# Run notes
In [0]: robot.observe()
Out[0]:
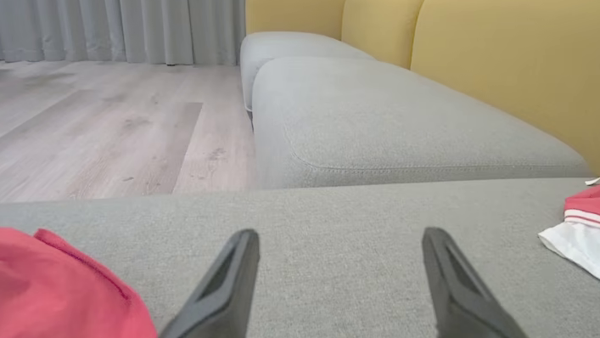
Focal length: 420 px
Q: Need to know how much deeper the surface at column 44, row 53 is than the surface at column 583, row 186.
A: approximately 10 ft
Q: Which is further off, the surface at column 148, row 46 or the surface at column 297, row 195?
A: the surface at column 148, row 46
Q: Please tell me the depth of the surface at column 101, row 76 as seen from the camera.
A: approximately 10 ft
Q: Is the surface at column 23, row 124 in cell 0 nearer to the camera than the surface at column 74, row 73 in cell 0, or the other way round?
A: the surface at column 23, row 124 in cell 0
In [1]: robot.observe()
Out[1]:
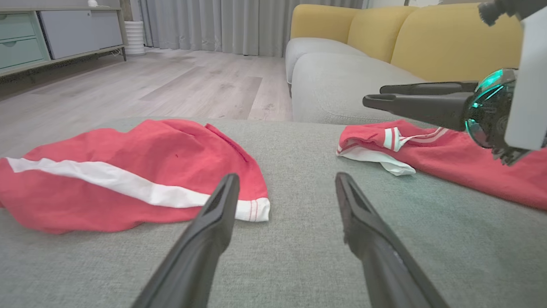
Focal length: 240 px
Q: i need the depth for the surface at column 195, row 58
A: approximately 10 ft
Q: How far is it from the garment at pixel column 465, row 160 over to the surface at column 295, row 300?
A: approximately 1 ft
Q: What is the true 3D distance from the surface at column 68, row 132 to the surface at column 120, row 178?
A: approximately 4 ft
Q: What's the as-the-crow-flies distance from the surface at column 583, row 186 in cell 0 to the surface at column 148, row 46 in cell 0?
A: approximately 11 ft
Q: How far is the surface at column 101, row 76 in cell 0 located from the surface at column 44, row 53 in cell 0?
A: approximately 3 ft
